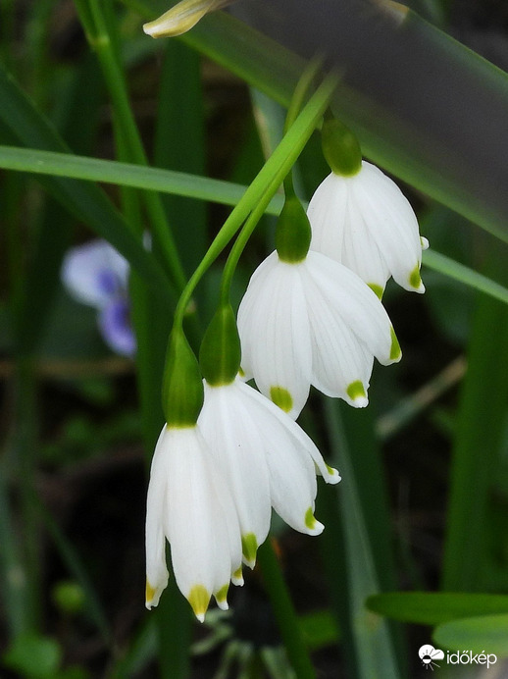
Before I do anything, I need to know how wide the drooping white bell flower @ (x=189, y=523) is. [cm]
0.8

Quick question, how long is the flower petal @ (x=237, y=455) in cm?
1.7

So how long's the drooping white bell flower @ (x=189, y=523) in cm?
1.8

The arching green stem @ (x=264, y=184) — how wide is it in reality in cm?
0.2

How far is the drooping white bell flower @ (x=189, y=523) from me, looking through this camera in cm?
12.0

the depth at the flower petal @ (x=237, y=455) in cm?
12.2

